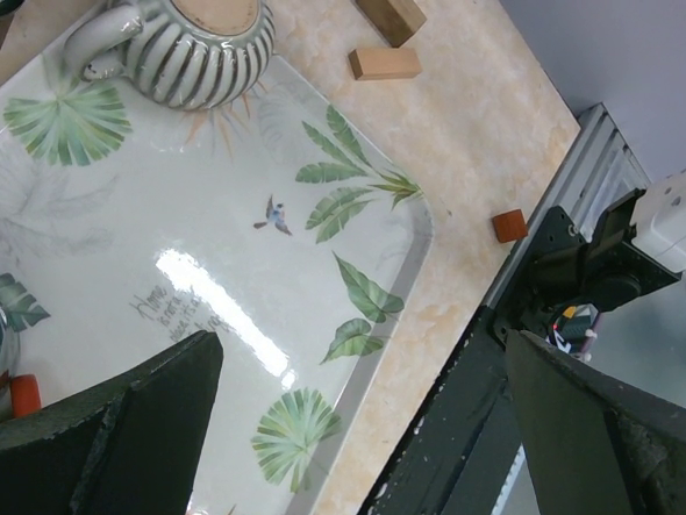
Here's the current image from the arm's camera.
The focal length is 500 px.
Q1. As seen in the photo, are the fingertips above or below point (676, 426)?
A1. The fingertips appear above point (676, 426) in the photo.

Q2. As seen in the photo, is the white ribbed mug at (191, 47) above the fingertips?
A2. Yes.

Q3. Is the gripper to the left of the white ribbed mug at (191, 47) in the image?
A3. no

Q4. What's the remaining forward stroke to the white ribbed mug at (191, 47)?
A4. It's 21.3 centimeters.

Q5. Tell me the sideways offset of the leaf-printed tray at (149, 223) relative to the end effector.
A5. Best guess: 14.1 centimeters to the left.

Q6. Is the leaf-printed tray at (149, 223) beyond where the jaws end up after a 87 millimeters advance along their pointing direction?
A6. yes

